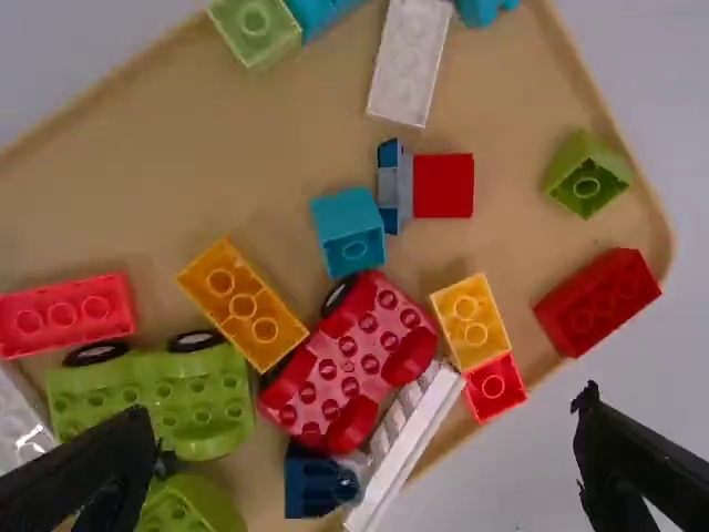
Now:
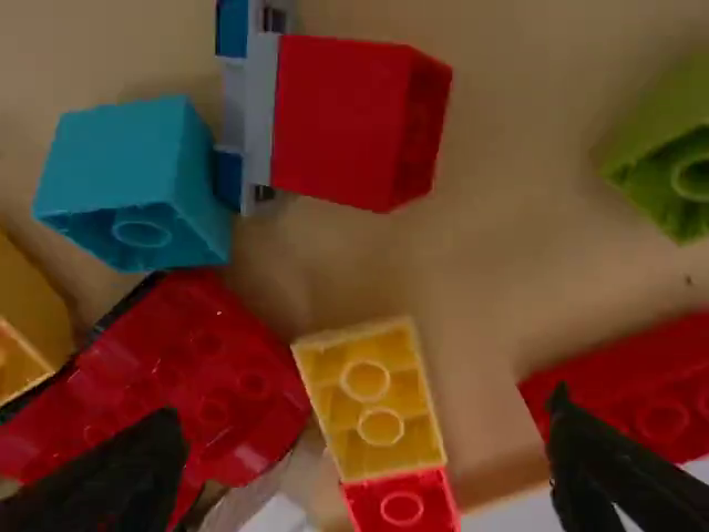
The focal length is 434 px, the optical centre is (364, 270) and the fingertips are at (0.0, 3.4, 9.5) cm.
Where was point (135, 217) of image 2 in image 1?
[359, 239]
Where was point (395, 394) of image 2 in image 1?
[480, 314]
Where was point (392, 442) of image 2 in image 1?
[482, 342]
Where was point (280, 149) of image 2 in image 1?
[417, 201]
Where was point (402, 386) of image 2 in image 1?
[483, 310]
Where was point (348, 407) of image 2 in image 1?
[458, 326]
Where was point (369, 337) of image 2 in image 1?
[464, 284]
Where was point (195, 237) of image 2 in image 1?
[379, 248]
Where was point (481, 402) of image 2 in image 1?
[515, 327]
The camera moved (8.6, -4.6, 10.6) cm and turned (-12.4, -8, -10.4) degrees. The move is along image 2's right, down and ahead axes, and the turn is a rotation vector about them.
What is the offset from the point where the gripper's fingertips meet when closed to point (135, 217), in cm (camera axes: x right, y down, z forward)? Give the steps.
Same point in image 1: (359, 239)
Lens distortion: small
Corrected for the turn = (359, 239) rotated by (12.4, 8, 10.4) degrees = (436, 146)
Parallax in x = 436 - 135 = 301 px
Pixels from centre = 436 - 364 = 72 px
Depth = (focal length * move right - pixels from centre * move ahead) / parallax = (434 * 8.6 - 72 * 10.6) / 301 = (3732.4 - 763.2) / 301 = 2969.2 / 301 = 9.9 cm
Right of the camera = (x - centre x) * depth / focal length = (135 - 364) * 9.9 / 434 = -5.2 cm
Down from the camera = (y - centre y) * depth / focal length = (217 - 270) * 9.9 / 434 = -1.2 cm
From the fingertips = (right, down, depth) - fingertips = (-5.2, -1.2, 9.9) - (0.0, 3.4, 9.5) = (-5.2, -4.6, 0.4) cm
Would closing now pinch that exact spot? no
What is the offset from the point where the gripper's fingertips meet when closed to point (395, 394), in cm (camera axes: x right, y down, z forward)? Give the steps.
Same point in image 1: (480, 314)
Lens distortion: small
Corrected for the turn = (480, 314) rotated by (12.4, 8, 10.4) degrees = (545, 247)
Parallax in x = 545 - 395 = 150 px
Pixels from centre = 545 - 364 = 181 px
Depth = (focal length * move right - pixels from centre * move ahead) / parallax = (434 * 8.6 - 181 * 10.6) / 150 = (3732.4 - 1918.6) / 150 = 1813.8 / 150 = 12.1 cm
Right of the camera = (x - centre x) * depth / focal length = (395 - 364) * 12.1 / 434 = 0.9 cm
Down from the camera = (y - centre y) * depth / focal length = (394 - 270) * 12.1 / 434 = 3.5 cm
From the fingertips = (right, down, depth) - fingertips = (0.9, 3.5, 12.1) - (0.0, 3.4, 9.5) = (0.9, 0.1, 2.6) cm
Would closing now pinch that exact spot? no
